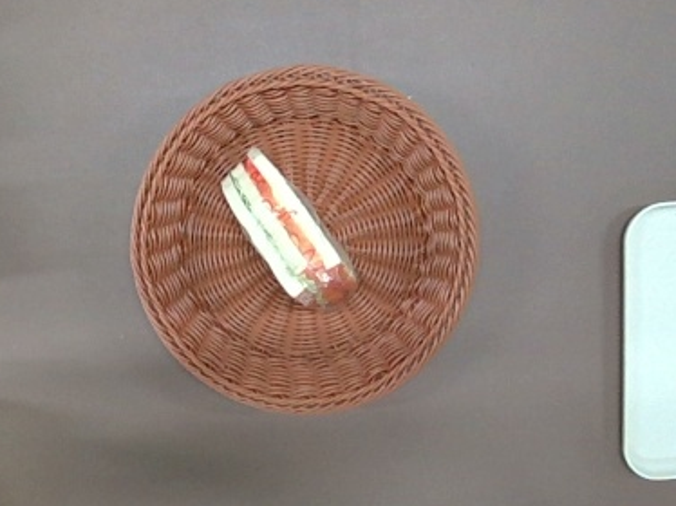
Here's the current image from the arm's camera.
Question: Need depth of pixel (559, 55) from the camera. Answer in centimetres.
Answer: around 65.2 centimetres

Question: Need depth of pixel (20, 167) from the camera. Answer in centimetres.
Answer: around 62.9 centimetres

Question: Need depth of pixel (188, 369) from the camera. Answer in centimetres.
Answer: around 60.0 centimetres

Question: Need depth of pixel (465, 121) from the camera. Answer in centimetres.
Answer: around 65.2 centimetres

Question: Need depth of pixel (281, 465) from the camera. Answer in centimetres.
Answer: around 67.0 centimetres

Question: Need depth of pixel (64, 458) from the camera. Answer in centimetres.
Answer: around 65.5 centimetres

